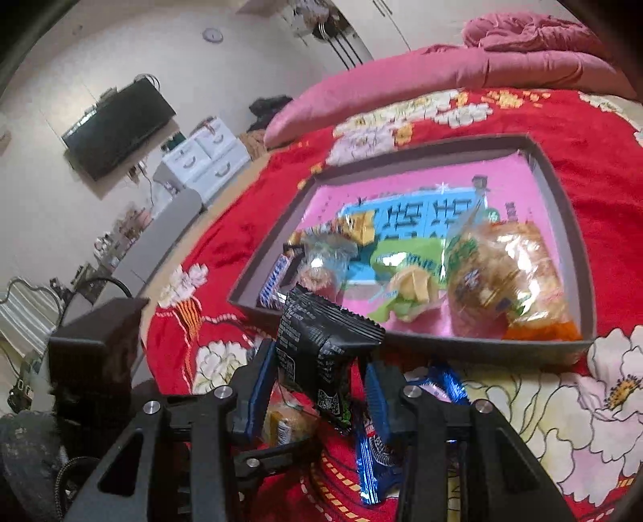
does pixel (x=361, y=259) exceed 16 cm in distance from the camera Yes
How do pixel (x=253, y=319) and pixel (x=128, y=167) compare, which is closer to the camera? Pixel (x=253, y=319)
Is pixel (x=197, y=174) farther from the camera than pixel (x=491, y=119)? Yes
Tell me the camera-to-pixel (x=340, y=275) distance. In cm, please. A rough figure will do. 21 cm
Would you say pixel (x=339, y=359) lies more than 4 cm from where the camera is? Yes
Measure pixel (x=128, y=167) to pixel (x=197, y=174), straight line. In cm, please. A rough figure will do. 57 cm
